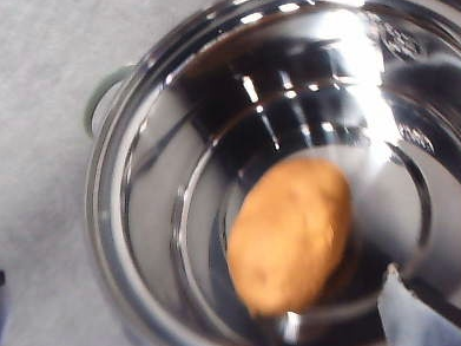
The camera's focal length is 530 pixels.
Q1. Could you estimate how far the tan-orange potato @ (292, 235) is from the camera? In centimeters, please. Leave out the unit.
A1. 27.9

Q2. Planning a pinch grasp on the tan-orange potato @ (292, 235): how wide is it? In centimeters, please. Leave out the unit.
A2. 6.6

